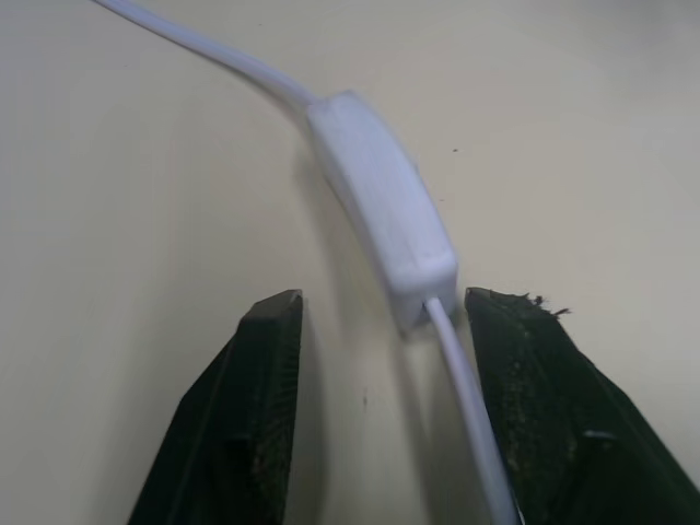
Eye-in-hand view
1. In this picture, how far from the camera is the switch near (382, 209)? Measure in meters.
0.094 m.
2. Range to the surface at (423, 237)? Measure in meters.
0.087 m.
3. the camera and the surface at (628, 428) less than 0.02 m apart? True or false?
False.
